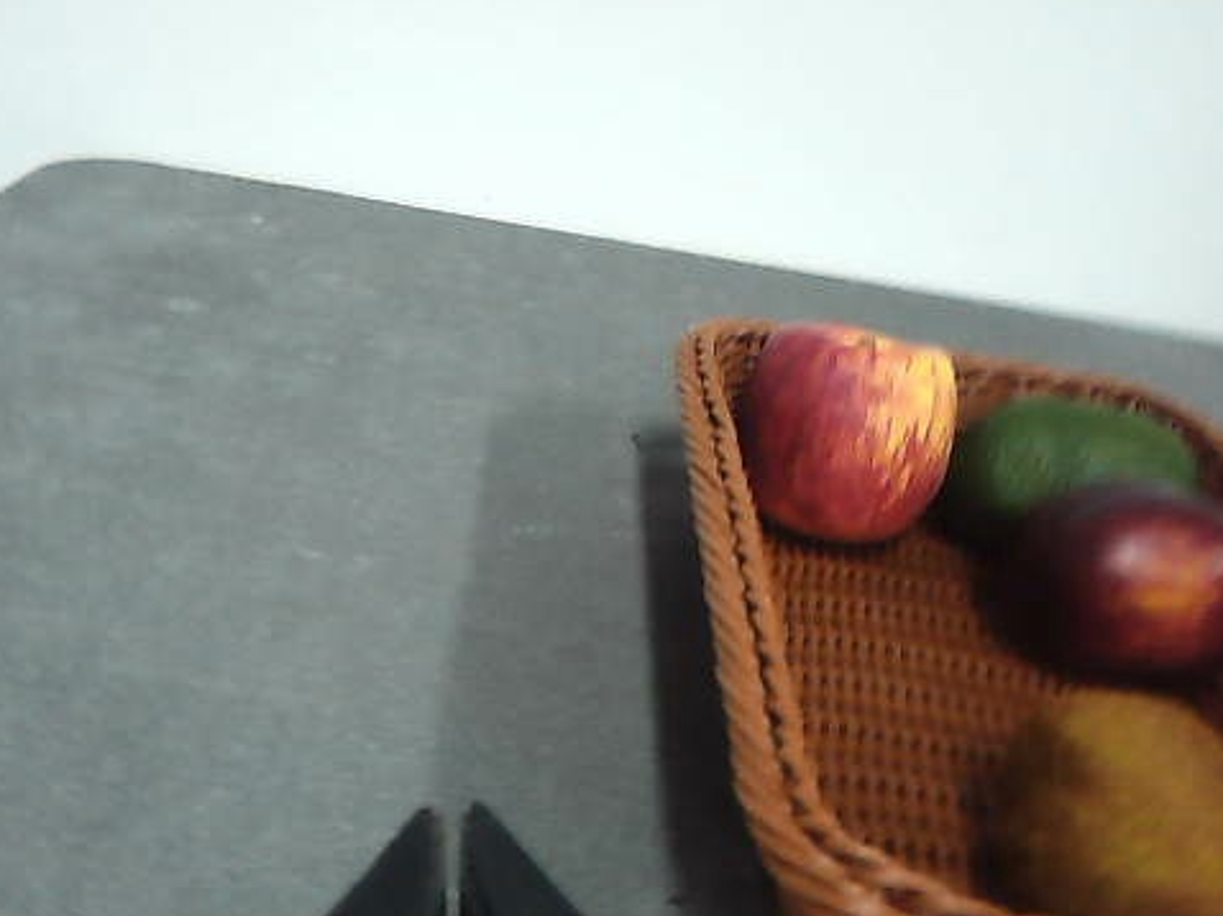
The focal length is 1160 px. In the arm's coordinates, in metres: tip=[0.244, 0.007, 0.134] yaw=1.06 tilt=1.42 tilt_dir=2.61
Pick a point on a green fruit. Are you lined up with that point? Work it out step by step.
Green fruit: pixel (1065, 451)
Spot straight below the gripper: below the image
Gap right in the image ≈ 0.207 m
Gap up in the image ≈ 0.257 m
Image right, in the arm's axes = (cos(yaw), sin(yaw)) = (cos(1.06), sin(1.06)) = (0.489, 0.872)
Image up, in the arm's axes = (-sin(yaw), cos(yaw)) = (-0.872, 0.489)
Move = gap right · image right + gap up · image up = 0.207 · (0.489, 0.872) + 0.257 · (-0.872, 0.489) = (-0.123, 0.306) m
Target = tip + move = (0.244, 0.007) + (-0.123, 0.306) = (0.121, 0.313) m
Length of the move = √((-0.123)² + 0.306²) = 0.330 m
Lined up (within 0.02 m)? 0.330 ≥ 0.02, so no
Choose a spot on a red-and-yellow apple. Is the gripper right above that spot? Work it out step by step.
Red-and-yellow apple: pixel (848, 431)
Spot straight below the gripper: below the image
Gap right in the image ≈ 0.132 m
Gap up in the image ≈ 0.248 m
Image right, in the arm's axes = (cos(yaw), sin(yaw)) = (cos(1.06), sin(1.06)) = (0.489, 0.872)
Image up, in the arm's axes = (-sin(yaw), cos(yaw)) = (-0.872, 0.489)
Move = gap right · image right + gap up · image up = 0.132 · (0.489, 0.872) + 0.248 · (-0.872, 0.489) = (-0.152, 0.236) m
Target = tip + move = (0.244, 0.007) + (-0.152, 0.236) = (0.092, 0.243) m
Length of the move = √((-0.152)² + 0.236²) = 0.281 m
Lined up (within 0.02 m)? 0.281 ≥ 0.02, so no
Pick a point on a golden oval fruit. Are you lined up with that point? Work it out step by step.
Golden oval fruit: pixel (1129, 820)
Spot straight below the gripper: below the image
Gap right in the image ≈ 0.151 m
Gap up in the image ≈ 0.094 m
Image right, in the arm's axes = (cos(yaw), sin(yaw)) = (cos(1.06), sin(1.06)) = (0.489, 0.872)
Image up, in the arm's axes = (-sin(yaw), cos(yaw)) = (-0.872, 0.489)
Move = gap right · image right + gap up · image up = 0.151 · (0.489, 0.872) + 0.094 · (-0.872, 0.489) = (-0.008, 0.178) m
Target = tip + move = (0.244, 0.007) + (-0.008, 0.178) = (0.236, 0.185) m
Length of the move = √((-0.008)² + 0.178²) = 0.178 m
Lined up (within 0.02 m)? 0.178 ≥ 0.02, so no
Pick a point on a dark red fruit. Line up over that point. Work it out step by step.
Dark red fruit: pixel (1139, 582)
Spot straight below the gripper: below the image
Gap right in the image ≈ 0.201 m
Gap up in the image ≈ 0.191 m
Image right, in the arm's axes = (cos(yaw), sin(yaw)) = (cos(1.06), sin(1.06)) = (0.489, 0.872)
Image up, in the arm's axes = (-sin(yaw), cos(yaw)) = (-0.872, 0.489)
Move = gap right · image right + gap up · image up = 0.201 · (0.489, 0.872) + 0.191 · (-0.872, 0.489) = (-0.068, 0.269) m
Target = tip + move = (0.244, 0.007) + (-0.068, 0.269) = (0.176, 0.276) m
Length of the move = √((-0.068)² + 0.269²) = 0.277 m
Lined up before the move (within 0.02 m)? 0.277 ≥ 0.02, so no
